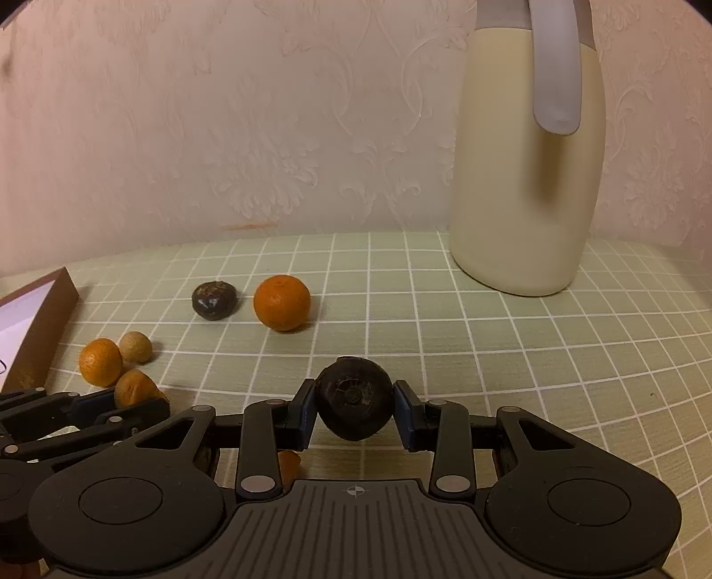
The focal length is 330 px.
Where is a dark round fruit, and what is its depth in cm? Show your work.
Position in the image: (354, 390)
Edges: (354, 356), (354, 440)
Size in pixels = 440 - 356 = 84 px
Actual size ~ 3.5 cm
Distance from the camera = focal length * actual size / size in pixels = 330 * 3.5 / 84 = 13.8 cm
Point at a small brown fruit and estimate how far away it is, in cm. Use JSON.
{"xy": [134, 344], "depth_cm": 21.9}
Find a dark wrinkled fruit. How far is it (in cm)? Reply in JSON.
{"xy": [213, 298], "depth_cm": 26.0}
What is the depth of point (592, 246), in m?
0.330
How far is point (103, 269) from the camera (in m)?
0.363
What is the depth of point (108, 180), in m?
0.344
